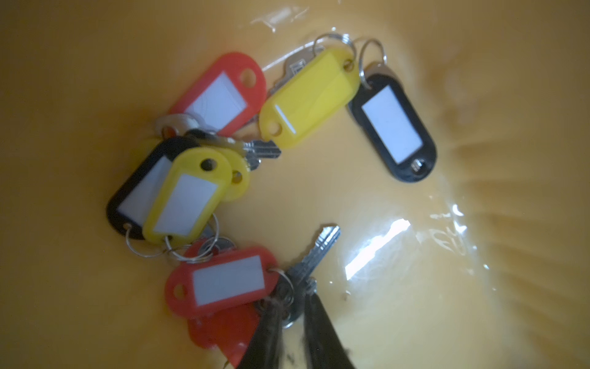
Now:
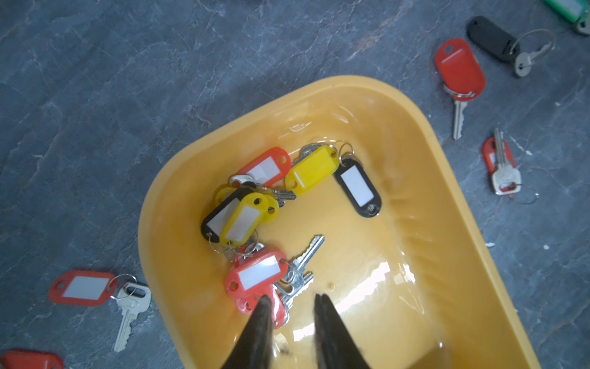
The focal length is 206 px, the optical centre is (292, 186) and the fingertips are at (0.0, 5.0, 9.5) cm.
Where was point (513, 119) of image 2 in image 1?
out of view
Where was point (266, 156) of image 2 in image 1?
[217, 72]
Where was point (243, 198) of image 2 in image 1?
[177, 157]
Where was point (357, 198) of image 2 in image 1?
[392, 149]
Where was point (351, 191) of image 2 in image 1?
[381, 136]
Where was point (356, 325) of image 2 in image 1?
[380, 348]
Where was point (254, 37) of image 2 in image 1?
out of view
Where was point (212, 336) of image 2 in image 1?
out of view
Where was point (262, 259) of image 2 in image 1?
[234, 264]
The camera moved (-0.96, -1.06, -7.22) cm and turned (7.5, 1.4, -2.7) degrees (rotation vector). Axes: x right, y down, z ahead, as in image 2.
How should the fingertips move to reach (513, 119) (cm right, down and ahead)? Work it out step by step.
In image 1: out of view, so can't triangulate
Estimated depth ≈ 18.0 cm
Right of the camera ≈ 19.3 cm
Down from the camera ≈ -5.5 cm
From the fingertips = (right, down, depth) - fingertips = (19.3, -5.5, 18.0) - (0.0, 5.0, 9.5) = (19.3, -10.5, 8.5) cm
Would closing now pinch that exact spot? no
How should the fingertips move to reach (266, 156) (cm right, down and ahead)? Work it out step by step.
In image 1: (217, 72)
Lens distortion: small
With the camera's turn undone = (217, 72) rotated by (-7.5, -1.4, 2.7) degrees = (221, 101)
Shift in y = 101 - 156 = -55 px
Pixels from centre = 101 - 186 = -85 px
Depth = (focal length × move down - pixels from centre × move ahead) / shift = (206 × (-1.06) - (-85) × (-7.22)) / (-55) = (-218.36 - 613.7) / (-55) = -832.06 / (-55) = 15.1 cm
Right of the camera ≈ -1.9 cm
Down from the camera ≈ -2.0 cm
From the fingertips = (right, down, depth) - fingertips = (-1.9, -2.0, 15.1) - (0.0, 5.0, 9.5) = (-1.9, -7.0, 5.6) cm
Would closing now pinch that exact spot? no
